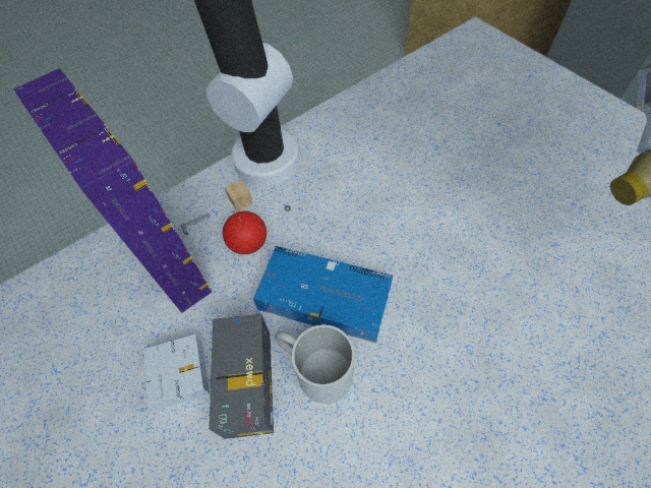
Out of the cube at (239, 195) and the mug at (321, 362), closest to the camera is the mug.
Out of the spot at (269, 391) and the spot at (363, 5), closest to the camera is the spot at (269, 391).
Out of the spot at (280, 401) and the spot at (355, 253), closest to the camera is the spot at (280, 401).
